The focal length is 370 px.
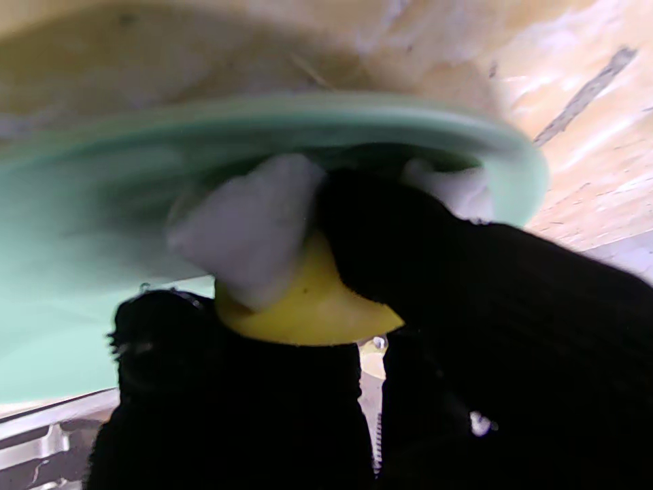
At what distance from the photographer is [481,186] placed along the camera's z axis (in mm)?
91

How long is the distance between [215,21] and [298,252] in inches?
1.70

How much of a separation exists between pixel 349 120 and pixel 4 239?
0.072 metres

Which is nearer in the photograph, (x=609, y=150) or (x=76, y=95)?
(x=76, y=95)

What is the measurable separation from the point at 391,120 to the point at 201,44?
0.121ft

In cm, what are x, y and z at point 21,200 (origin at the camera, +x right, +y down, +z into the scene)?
(-5.4, -0.8, 6.8)

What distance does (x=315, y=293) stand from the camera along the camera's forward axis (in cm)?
8.2

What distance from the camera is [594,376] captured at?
0.047 m

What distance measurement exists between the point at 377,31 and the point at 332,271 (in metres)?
0.047

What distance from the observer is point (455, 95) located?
3.31 inches

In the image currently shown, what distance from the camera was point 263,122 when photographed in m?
0.067

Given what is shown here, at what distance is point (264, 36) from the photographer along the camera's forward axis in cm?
5.6

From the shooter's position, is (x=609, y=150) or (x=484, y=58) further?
(x=609, y=150)

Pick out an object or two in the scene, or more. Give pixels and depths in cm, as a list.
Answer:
- fried egg (282, 273): 7.8 cm

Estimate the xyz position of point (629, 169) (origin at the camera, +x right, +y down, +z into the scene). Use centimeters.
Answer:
(15.3, -3.8, 17.9)

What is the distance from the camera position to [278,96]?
6.8 centimetres

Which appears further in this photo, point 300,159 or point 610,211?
point 610,211

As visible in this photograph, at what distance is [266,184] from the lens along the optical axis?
0.073 meters
